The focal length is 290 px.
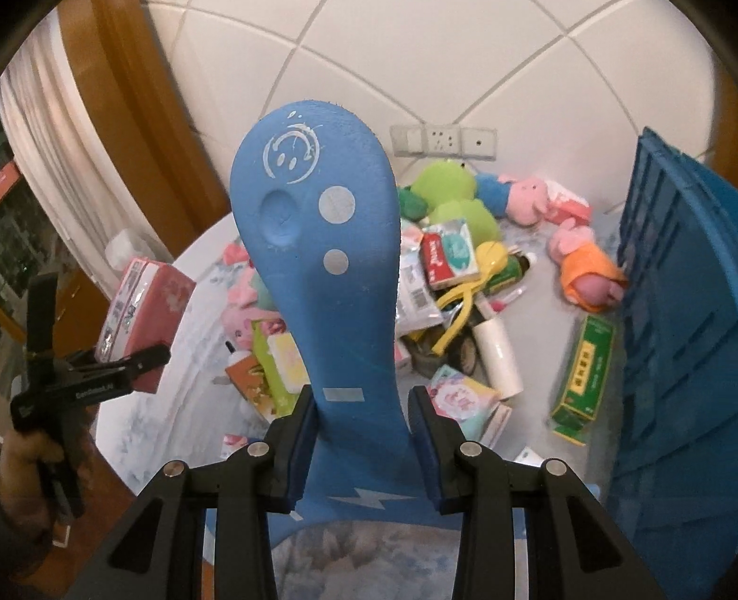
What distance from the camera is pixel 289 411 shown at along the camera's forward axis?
322mm

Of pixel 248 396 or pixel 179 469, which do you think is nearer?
pixel 179 469

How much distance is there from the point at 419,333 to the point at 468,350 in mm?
72

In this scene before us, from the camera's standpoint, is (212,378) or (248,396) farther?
(212,378)

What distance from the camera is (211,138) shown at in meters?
0.766

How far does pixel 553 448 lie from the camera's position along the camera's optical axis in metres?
0.287

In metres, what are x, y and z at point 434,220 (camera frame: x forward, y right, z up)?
(0.482, 0.113, 0.138)

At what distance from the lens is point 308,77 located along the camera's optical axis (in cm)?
56.4

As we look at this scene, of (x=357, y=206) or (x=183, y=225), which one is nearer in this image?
(x=357, y=206)

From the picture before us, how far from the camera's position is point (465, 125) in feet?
1.846

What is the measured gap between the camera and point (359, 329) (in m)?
0.080

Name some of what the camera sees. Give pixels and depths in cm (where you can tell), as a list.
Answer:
- pack [142,306]: 19.3 cm
- blue slipper [318,259]: 7.2 cm
- green plush [451,192]: 49.3 cm
- green box [583,376]: 29.0 cm
- blue crate [677,335]
- white roll [498,358]: 33.3 cm

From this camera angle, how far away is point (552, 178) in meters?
0.573

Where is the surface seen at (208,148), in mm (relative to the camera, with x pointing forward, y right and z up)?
(803, -552, 535)

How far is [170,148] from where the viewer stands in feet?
2.239

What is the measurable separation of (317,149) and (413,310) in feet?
1.045

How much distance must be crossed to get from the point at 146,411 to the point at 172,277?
432 mm
